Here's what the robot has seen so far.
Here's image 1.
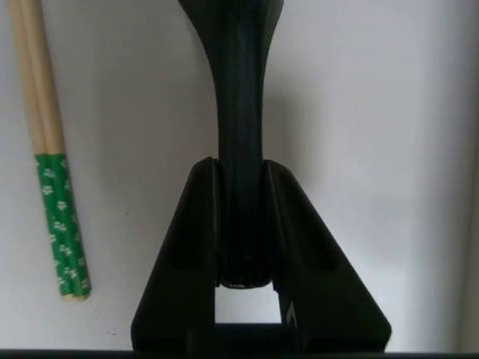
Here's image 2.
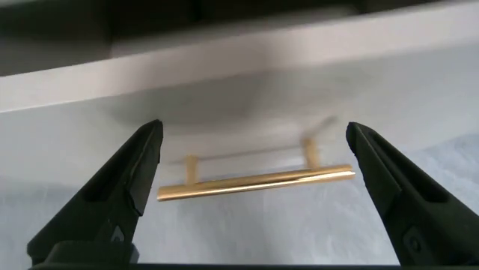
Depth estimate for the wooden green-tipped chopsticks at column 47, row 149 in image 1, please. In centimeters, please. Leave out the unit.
15.9
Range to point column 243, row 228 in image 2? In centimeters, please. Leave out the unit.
63.3
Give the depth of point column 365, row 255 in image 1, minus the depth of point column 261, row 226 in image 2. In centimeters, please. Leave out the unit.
-44.4
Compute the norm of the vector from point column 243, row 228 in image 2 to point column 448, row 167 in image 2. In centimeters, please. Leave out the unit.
54.4
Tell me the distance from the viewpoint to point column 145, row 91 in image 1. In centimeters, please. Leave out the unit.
16.3
